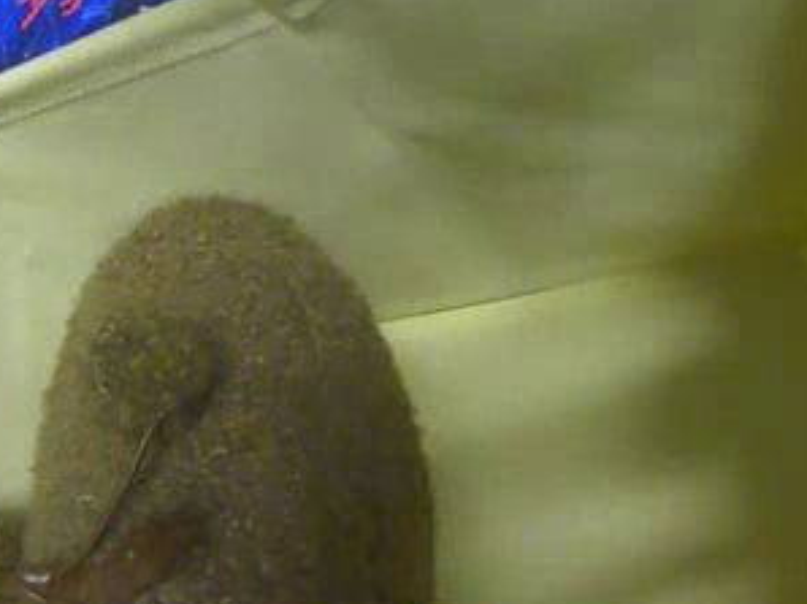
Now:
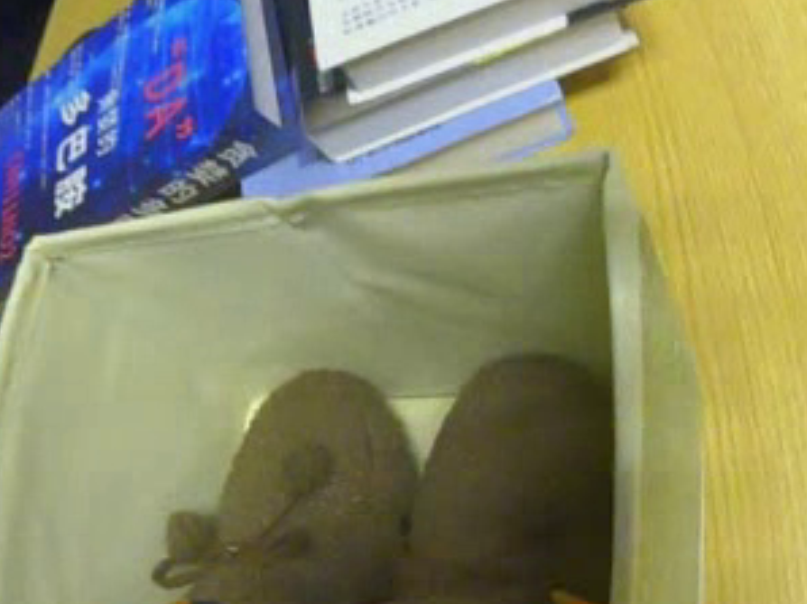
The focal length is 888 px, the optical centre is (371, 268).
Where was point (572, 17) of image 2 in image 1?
out of view
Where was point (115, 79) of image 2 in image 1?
out of view
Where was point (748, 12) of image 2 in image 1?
out of view
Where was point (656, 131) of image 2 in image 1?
out of view
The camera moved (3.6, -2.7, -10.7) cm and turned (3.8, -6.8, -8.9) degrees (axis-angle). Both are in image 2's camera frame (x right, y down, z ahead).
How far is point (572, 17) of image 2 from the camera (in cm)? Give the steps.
Match in image 1: out of view, so can't triangulate
Depth by eye ≈ 35.8 cm
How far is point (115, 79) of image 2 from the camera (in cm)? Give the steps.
Match in image 1: out of view, so can't triangulate
Depth by eye ≈ 51.7 cm
